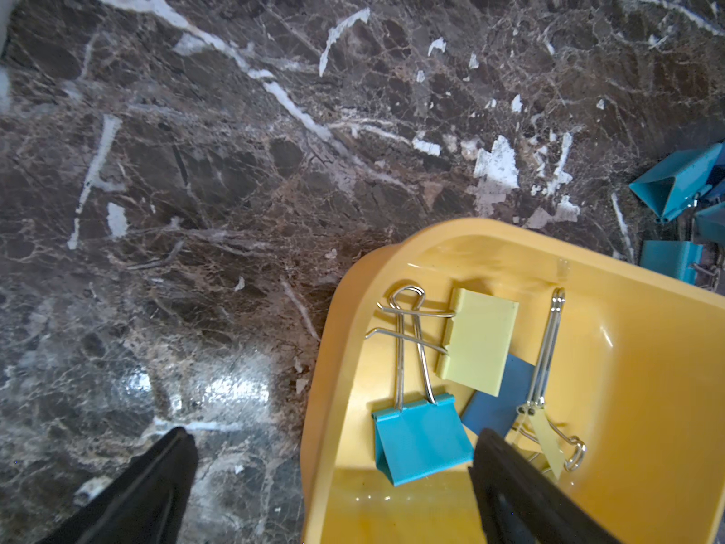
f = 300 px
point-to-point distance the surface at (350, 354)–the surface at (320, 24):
5.8 inches
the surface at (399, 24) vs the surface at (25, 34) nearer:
The surface at (25, 34)
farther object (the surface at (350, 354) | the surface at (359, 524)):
The surface at (359, 524)
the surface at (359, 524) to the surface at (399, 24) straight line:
9.8 inches
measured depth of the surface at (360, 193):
6.4 inches
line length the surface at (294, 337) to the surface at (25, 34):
6.3 inches
